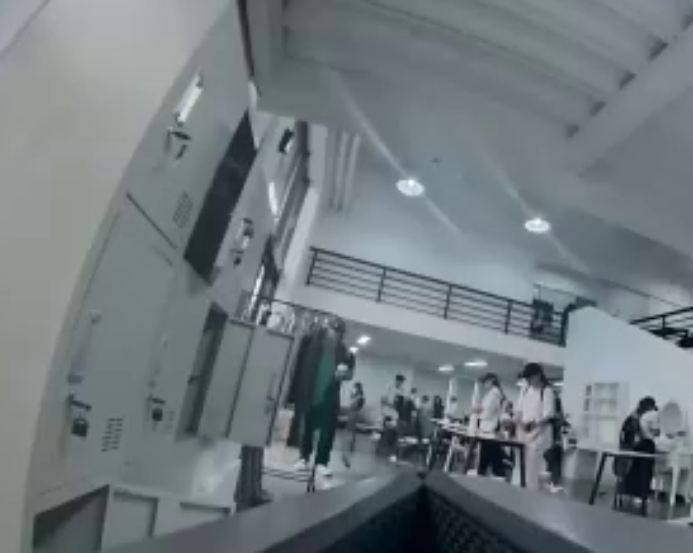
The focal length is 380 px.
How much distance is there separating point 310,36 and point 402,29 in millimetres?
525

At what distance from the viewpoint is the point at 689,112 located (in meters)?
1.48

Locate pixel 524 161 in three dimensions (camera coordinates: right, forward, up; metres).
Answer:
(1.093, 2.163, 0.733)

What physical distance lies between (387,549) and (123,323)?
688mm

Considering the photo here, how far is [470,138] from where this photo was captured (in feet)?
7.12

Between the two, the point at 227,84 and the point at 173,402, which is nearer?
the point at 227,84

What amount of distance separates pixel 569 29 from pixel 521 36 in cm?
23.6

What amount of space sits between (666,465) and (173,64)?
20.633ft

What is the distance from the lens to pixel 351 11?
1713 mm

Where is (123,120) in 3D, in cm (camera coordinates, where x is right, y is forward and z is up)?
(-36.2, 56.0, 24.6)

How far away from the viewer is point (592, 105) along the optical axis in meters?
1.75

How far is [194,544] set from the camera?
0.221ft

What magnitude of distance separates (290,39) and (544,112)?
1.53 metres

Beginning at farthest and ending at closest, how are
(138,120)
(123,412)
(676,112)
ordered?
(676,112) → (123,412) → (138,120)

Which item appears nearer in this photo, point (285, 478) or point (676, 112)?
point (676, 112)

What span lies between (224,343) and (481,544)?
136.0 cm

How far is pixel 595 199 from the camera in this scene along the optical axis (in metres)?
2.16

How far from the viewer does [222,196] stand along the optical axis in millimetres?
899

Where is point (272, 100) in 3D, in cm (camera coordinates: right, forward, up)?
(-44.5, 212.2, 101.8)

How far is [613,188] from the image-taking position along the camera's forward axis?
214.7 cm

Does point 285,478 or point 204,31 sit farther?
point 285,478

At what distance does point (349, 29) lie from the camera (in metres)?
1.82

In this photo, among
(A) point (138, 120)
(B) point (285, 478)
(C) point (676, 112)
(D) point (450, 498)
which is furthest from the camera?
(B) point (285, 478)
